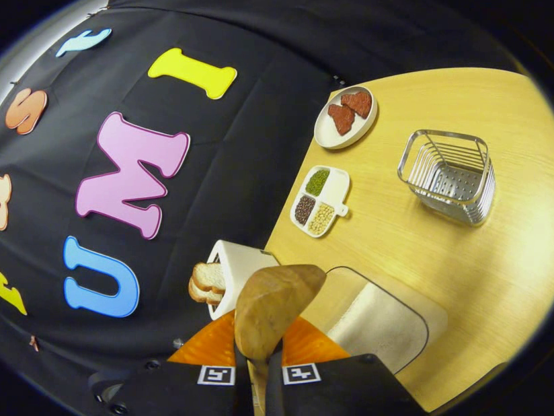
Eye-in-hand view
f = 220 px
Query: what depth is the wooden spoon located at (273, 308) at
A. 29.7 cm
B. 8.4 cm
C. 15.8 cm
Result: B
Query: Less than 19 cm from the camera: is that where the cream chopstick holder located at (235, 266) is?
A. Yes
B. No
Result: B
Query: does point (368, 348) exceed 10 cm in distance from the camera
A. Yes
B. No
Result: A
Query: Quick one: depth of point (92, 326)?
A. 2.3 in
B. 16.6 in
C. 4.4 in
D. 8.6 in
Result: B
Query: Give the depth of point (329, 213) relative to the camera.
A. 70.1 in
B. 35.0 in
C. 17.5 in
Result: C
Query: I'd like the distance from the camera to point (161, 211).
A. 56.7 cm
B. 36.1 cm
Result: A
